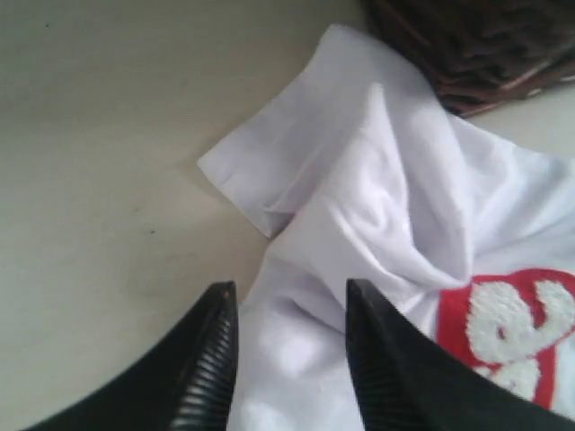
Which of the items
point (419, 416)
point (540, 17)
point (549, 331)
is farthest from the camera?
point (549, 331)

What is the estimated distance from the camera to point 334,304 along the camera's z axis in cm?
21.4

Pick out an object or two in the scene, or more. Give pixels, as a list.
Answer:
- crumpled shirt [377, 189]

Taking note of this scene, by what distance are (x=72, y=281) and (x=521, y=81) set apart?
0.757 ft

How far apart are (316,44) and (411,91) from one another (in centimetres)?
6.7

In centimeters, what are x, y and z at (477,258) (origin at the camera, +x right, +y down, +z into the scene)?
(9.4, 3.1, 22.0)

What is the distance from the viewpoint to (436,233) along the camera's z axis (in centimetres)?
21.6

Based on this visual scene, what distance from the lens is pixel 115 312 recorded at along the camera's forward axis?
21.6cm

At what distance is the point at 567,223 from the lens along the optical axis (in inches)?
8.92

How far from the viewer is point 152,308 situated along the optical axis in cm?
21.7

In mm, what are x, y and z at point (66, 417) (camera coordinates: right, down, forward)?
(-30, 31, 62)

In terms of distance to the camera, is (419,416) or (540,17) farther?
(540,17)

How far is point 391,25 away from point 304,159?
0.080 m

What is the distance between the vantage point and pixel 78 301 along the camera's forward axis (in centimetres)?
21.7

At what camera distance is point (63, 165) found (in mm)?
235

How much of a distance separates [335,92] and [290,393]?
0.503 feet

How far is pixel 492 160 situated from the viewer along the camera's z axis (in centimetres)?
23.6

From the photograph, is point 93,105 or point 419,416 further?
point 93,105
